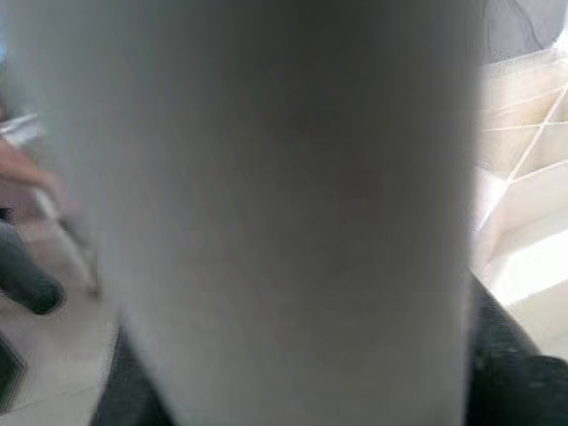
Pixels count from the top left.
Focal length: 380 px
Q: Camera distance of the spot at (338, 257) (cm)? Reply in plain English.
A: From where the picture was taken, the spot at (338, 257) is about 5.1 centimetres away.
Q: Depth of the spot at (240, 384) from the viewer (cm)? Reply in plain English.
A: The distance between the lens and the spot at (240, 384) is 6.1 centimetres.
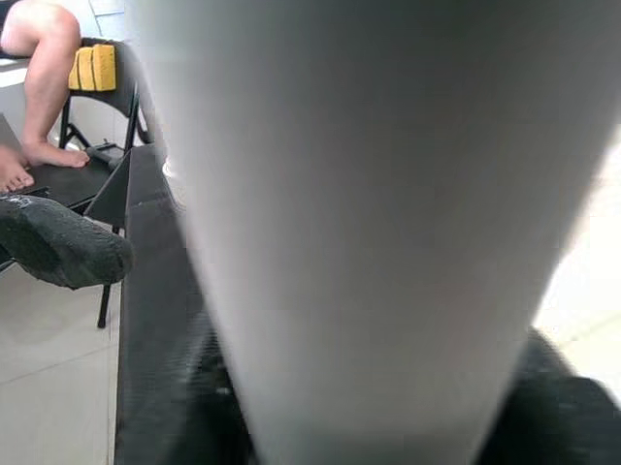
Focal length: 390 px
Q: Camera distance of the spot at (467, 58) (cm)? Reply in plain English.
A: From where the picture was taken, the spot at (467, 58) is about 4.1 centimetres away.
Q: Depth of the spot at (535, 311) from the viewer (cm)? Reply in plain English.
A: The distance between the lens and the spot at (535, 311) is 5.9 centimetres.
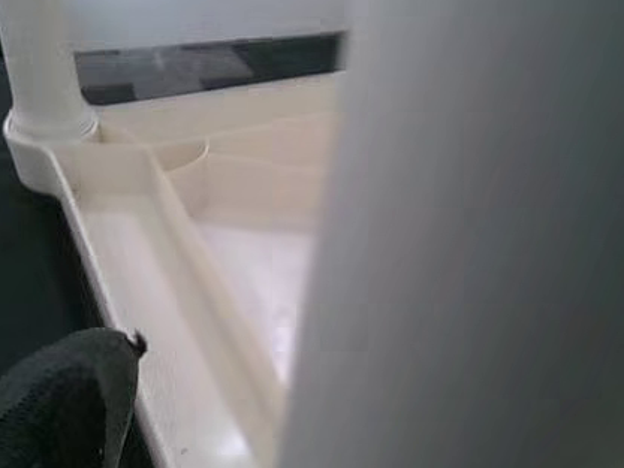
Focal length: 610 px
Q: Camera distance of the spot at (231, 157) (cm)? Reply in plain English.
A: From where the picture was taken, the spot at (231, 157) is about 34.9 centimetres away.
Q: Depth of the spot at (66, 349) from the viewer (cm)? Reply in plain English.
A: The distance between the lens and the spot at (66, 349) is 8.6 centimetres.
